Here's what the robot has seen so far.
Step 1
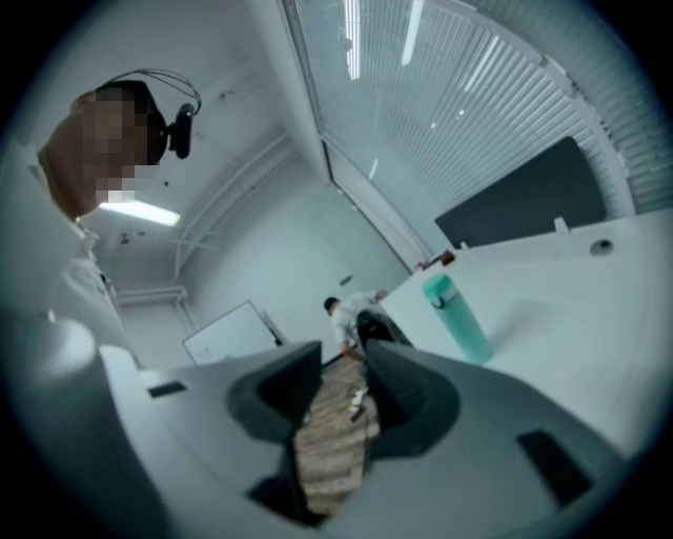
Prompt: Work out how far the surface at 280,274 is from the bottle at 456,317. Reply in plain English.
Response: The distance separating the surface at 280,274 and the bottle at 456,317 is roughly 2.72 m.

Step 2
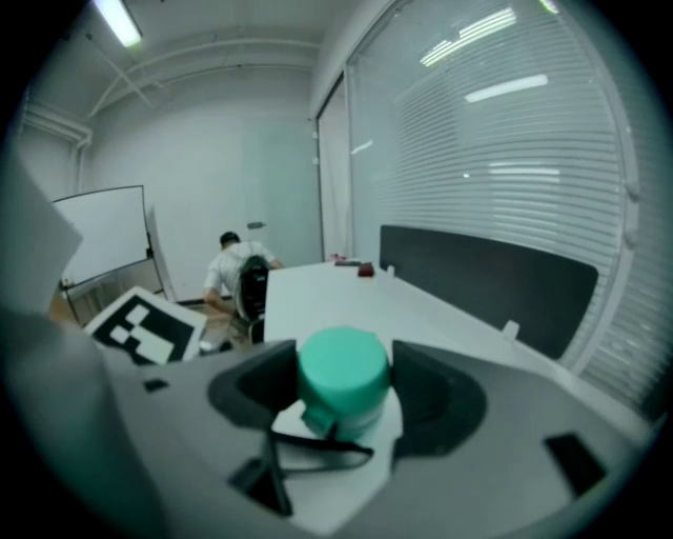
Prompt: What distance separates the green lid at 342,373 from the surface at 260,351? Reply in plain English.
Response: The distance of the green lid at 342,373 from the surface at 260,351 is about 0.04 m.

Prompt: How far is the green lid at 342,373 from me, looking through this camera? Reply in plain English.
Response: The camera's distance to the green lid at 342,373 comes out to 0.07 m.

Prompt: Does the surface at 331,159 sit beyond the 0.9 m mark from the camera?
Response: yes

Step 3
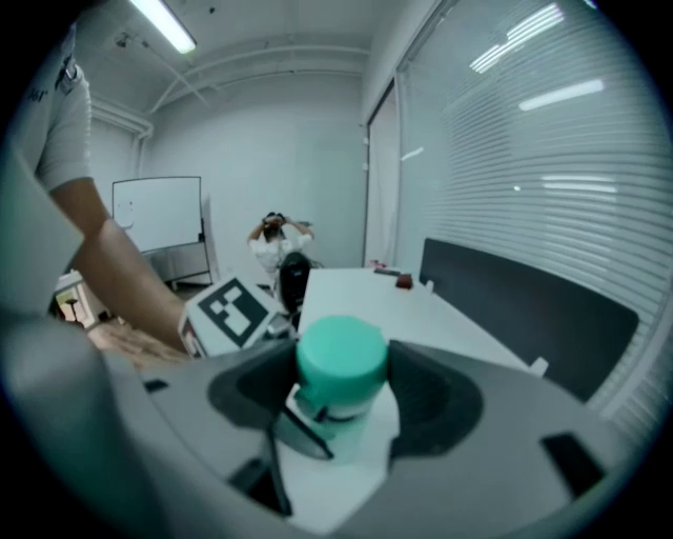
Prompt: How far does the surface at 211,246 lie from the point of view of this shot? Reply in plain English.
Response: The camera's distance to the surface at 211,246 comes out to 2.14 m.

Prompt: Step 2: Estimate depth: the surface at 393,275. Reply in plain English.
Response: The surface at 393,275 sits 0.76 m from the camera.

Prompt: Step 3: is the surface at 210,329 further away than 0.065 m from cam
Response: yes

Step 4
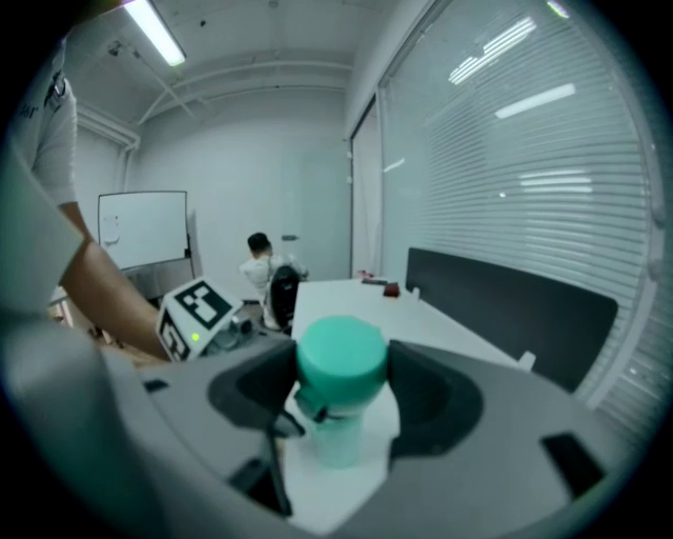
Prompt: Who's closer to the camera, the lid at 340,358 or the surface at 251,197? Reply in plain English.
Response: Out of the lid at 340,358 and the surface at 251,197, closest to the camera is the lid at 340,358.

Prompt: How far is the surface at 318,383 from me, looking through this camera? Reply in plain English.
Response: The z-distance from the camera to the surface at 318,383 is 0.07 m.

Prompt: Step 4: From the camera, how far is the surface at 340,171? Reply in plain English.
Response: The range from the camera to the surface at 340,171 is 1.97 m.

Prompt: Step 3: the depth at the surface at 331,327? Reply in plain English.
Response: The camera is separated from the surface at 331,327 by 0.10 m.

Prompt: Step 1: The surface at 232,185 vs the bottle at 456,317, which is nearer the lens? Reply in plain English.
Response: From the camera's viewpoint, the closer of the surface at 232,185 and the bottle at 456,317 is the bottle at 456,317.

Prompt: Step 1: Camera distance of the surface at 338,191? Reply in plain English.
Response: The range from the camera to the surface at 338,191 is 2.40 m.

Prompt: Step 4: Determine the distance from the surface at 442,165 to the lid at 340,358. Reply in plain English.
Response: A string stretched from the surface at 442,165 to the lid at 340,358 would measure 0.82 m.

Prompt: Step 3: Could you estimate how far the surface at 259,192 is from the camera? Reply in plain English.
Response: Seen from the camera, the surface at 259,192 lies at a depth of 2.02 m.

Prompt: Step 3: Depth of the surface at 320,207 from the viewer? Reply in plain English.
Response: The surface at 320,207 has a depth from the camera of 2.02 m.

